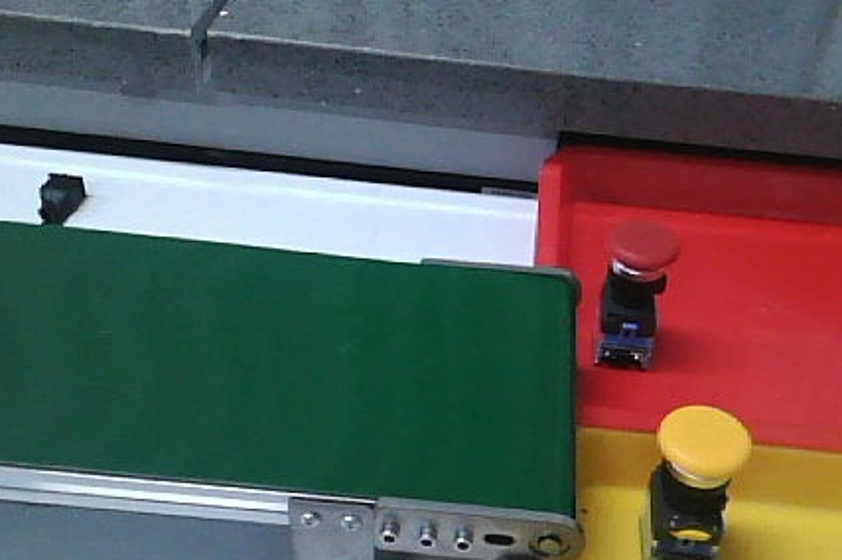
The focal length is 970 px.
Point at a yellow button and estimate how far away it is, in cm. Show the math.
Pixel: (702, 442)
Edges: (672, 411), (734, 472)
Size in pixels = √((734 − 672)² + (472 − 411)²) = 87 px
Actual size ≈ 3.6 cm
Distance = focal length × actual size ÷ size in pixels = 970 × 3.6 ÷ 87 = 40.1 cm
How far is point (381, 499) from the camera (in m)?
0.37
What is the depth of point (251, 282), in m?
0.46
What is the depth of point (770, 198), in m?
0.63
